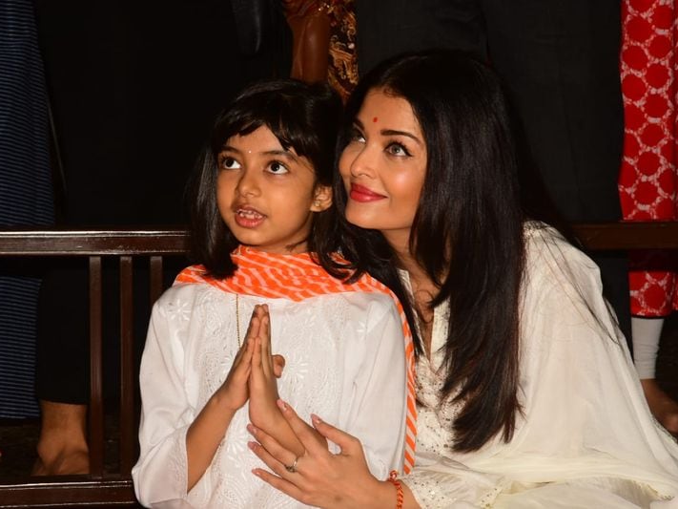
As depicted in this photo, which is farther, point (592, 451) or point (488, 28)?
point (488, 28)

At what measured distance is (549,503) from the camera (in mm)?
2523

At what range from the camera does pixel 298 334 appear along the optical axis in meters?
2.64

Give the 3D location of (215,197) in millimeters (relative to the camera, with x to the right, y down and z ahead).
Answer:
(-254, -118, 2762)

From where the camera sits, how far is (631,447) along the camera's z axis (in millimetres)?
2599

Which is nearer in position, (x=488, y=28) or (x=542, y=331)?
(x=542, y=331)

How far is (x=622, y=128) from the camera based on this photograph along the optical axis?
3.39m

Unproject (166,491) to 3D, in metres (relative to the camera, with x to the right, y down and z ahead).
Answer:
(-0.33, 0.46, 2.59)

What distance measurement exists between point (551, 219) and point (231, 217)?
0.66 meters

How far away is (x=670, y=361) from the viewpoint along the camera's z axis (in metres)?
4.78

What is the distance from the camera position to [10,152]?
11.3 feet

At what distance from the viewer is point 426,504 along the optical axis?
253 centimetres

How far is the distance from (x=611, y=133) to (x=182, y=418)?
1.38 metres

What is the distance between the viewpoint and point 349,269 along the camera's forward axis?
272 cm

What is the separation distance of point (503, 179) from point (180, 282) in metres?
0.69

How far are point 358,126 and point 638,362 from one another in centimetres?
151

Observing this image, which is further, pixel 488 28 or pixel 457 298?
pixel 488 28

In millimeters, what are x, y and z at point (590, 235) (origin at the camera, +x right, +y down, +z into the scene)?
(550, -42, 2923)

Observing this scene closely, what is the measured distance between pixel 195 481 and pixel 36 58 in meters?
1.43

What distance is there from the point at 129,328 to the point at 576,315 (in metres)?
0.98

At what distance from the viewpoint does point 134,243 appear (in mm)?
2881
